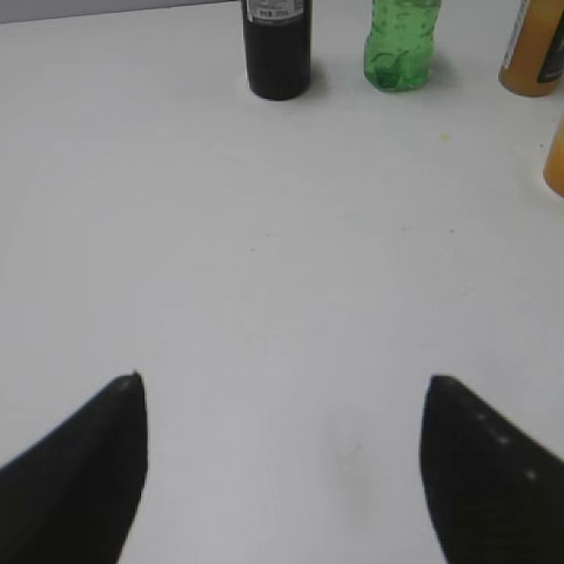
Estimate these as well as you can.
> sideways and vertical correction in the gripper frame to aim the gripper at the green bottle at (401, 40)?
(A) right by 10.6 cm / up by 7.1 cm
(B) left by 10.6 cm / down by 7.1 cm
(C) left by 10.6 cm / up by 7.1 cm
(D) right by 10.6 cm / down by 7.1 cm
A
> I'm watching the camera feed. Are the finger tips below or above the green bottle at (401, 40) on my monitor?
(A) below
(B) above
A
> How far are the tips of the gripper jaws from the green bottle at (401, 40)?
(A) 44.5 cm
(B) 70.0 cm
A
